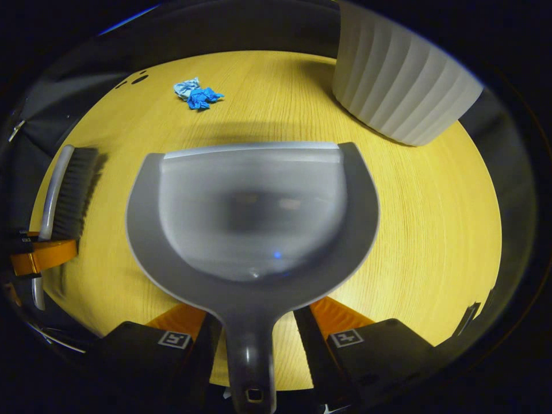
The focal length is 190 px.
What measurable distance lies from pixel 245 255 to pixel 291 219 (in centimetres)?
5.0

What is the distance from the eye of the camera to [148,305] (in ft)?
0.39

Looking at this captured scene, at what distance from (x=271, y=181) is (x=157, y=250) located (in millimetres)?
118

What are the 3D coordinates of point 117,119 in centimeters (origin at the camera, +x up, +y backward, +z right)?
(18.2, -19.6, -27.3)

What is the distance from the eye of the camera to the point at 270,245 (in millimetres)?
146

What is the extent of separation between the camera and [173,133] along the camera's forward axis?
0.18m

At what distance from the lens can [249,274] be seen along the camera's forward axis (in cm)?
13.6

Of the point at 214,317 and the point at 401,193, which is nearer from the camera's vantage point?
the point at 214,317

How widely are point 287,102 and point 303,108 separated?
0.03m

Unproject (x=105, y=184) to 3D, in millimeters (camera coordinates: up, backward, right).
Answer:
(34, -154, -212)

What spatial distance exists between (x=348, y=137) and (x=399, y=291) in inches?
7.97

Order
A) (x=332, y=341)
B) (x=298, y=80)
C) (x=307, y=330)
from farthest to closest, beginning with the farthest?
(x=298, y=80), (x=307, y=330), (x=332, y=341)

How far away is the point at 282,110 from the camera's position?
0.21 m

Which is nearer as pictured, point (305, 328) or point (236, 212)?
point (305, 328)

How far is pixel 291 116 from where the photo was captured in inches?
7.98

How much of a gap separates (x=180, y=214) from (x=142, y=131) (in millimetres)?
168

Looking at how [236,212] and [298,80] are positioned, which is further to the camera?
[298,80]

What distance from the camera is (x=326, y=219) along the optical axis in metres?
0.15

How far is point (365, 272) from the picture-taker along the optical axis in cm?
14.3

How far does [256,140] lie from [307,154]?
0.06 metres

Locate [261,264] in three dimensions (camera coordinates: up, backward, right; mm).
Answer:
(-52, -140, -11)

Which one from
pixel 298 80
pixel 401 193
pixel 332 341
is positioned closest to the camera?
pixel 332 341

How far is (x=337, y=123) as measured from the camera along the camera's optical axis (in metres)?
0.20
